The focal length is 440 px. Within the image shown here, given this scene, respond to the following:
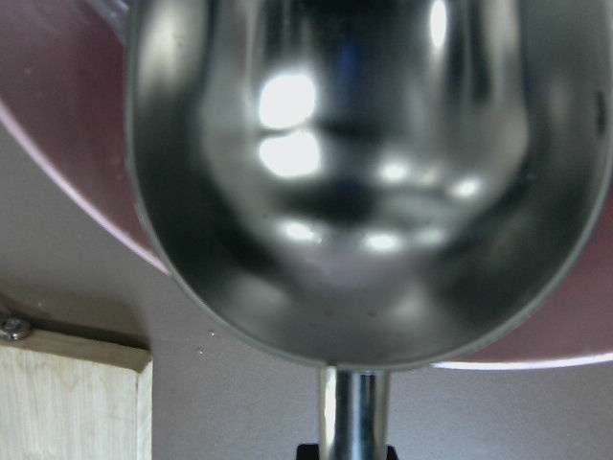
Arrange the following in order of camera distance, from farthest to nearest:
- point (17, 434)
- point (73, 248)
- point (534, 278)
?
point (17, 434) → point (73, 248) → point (534, 278)

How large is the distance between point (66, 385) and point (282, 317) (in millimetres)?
162

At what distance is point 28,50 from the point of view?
0.127 meters

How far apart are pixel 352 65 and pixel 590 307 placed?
0.086 meters

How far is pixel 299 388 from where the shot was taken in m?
0.222

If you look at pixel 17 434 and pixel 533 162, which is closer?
pixel 533 162

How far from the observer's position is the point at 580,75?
0.099m

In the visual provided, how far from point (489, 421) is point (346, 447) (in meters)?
0.153

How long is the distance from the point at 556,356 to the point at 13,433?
0.833ft

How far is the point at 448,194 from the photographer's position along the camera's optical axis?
0.346 feet

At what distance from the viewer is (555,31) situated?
0.098 m

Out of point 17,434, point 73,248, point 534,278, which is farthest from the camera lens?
point 17,434

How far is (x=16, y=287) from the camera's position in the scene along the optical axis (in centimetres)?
21.5

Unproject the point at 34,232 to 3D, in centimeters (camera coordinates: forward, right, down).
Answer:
(20.3, -12.6, 0.2)

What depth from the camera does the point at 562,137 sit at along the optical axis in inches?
3.99

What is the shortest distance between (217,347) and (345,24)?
0.164 meters

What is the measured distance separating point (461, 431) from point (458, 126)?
0.179 m

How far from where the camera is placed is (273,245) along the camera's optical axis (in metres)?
0.109

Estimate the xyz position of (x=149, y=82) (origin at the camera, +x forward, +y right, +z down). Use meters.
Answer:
(0.108, -0.039, -0.036)

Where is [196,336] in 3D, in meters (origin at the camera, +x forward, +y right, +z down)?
(0.216, -0.054, 0.053)

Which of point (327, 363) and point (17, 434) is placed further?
point (17, 434)

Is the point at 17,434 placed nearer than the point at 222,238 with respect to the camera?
No

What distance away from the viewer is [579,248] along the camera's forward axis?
101 mm
